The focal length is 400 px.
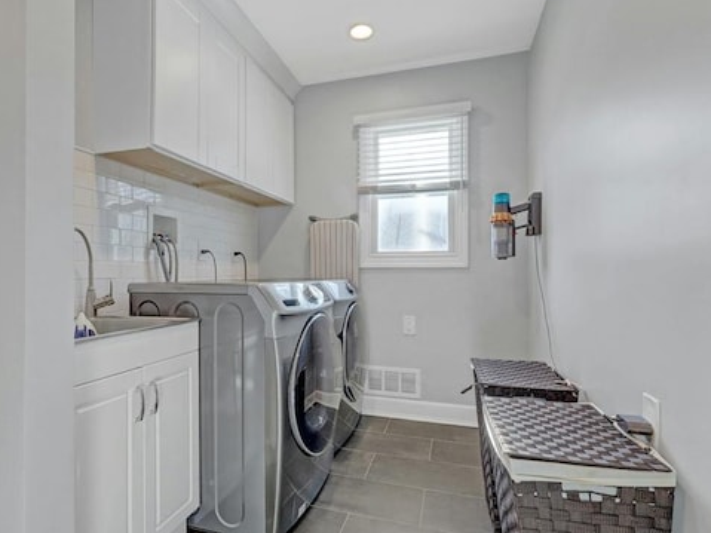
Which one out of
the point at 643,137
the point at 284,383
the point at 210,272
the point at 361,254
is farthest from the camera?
the point at 361,254

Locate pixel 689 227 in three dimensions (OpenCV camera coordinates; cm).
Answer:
(67, -8, 89)

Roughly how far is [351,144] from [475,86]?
37.8 inches

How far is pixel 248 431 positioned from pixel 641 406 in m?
1.27

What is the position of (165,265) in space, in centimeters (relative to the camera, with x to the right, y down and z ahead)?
(-107, -1, 217)

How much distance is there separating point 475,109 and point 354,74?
94 cm

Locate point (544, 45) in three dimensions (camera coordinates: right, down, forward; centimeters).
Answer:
(105, -124, 242)

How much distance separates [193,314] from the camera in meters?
1.64

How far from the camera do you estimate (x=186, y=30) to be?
6.42 ft

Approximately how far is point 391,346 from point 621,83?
2191mm

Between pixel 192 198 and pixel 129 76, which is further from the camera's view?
pixel 192 198

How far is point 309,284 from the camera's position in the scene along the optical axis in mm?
2024

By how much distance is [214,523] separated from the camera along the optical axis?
1583 mm

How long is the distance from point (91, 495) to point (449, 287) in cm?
243

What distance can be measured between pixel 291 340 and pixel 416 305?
1557mm

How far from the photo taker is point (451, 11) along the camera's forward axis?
246 cm

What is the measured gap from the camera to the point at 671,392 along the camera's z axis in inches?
37.0

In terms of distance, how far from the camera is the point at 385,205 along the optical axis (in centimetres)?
313

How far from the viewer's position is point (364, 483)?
6.79ft

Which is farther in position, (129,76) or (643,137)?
(129,76)

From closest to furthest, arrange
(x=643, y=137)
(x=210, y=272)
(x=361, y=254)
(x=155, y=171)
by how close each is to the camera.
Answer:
(x=643, y=137), (x=155, y=171), (x=210, y=272), (x=361, y=254)

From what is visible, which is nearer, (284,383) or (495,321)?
(284,383)

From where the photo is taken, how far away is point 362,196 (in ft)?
10.3
